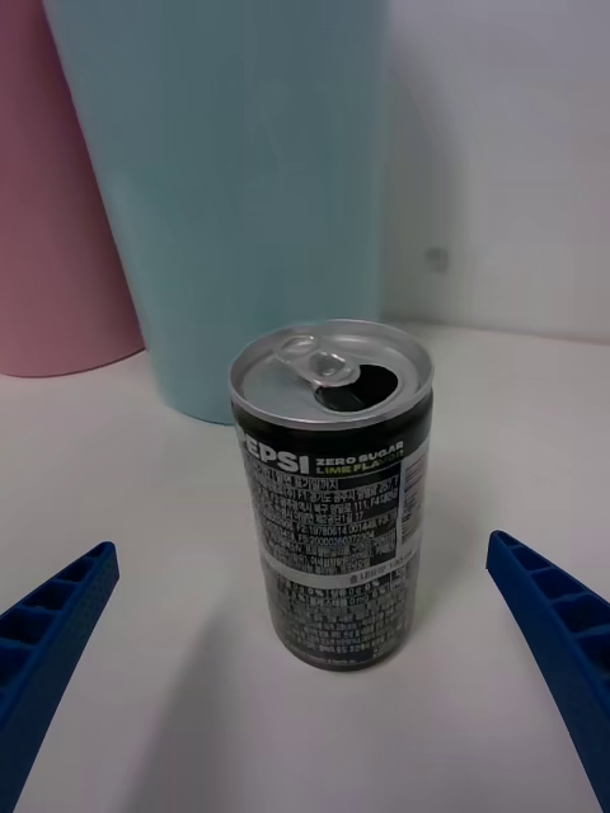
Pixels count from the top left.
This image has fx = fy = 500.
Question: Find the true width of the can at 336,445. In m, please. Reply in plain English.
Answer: Probably around 0.046 m.

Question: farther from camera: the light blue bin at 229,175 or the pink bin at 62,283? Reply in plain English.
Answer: My answer is the pink bin.

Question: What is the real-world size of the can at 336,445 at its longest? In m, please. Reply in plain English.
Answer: 0.110 m, roughly.

